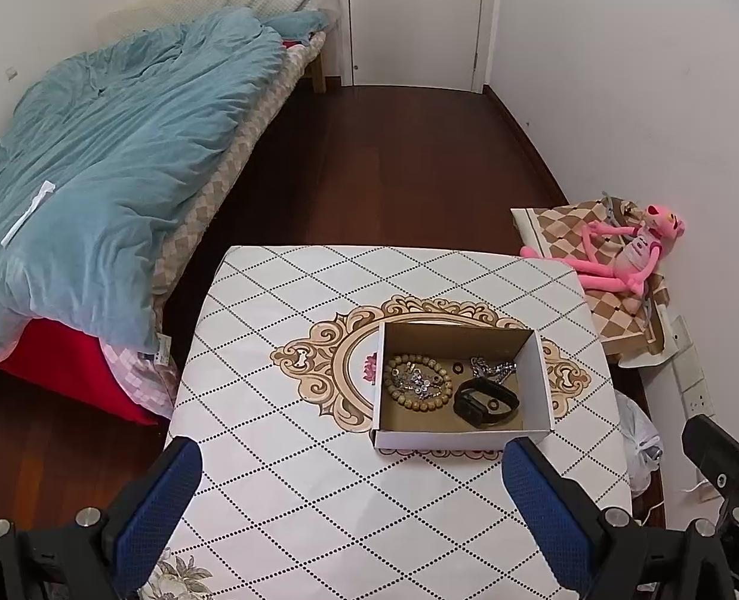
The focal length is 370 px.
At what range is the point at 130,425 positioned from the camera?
2.581ft

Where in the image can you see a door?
(412, 5)

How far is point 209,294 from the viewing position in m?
0.50

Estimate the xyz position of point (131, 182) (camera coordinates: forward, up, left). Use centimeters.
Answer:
(46.3, 19.3, 36.6)

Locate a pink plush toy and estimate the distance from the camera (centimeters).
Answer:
(627, 249), 76.0 centimeters

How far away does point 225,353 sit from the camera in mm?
437

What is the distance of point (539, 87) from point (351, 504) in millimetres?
1780

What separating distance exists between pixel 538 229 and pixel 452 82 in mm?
1725

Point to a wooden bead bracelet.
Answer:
(397,387)

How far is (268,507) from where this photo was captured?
32.5 cm

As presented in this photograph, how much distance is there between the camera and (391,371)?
0.42 meters

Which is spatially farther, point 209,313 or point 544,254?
point 544,254

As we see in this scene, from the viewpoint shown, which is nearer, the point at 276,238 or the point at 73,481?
the point at 73,481

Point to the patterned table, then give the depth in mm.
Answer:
(347, 523), 319 mm

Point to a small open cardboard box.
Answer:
(540,372)

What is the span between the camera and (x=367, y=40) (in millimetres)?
1871

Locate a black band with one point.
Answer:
[485, 402]

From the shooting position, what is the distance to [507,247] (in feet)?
3.97

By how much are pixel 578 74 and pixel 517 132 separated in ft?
2.20

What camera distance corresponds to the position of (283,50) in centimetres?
109.8

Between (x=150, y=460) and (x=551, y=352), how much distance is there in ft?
2.98

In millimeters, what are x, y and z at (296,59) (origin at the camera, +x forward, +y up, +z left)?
(1253, 1001, 279)
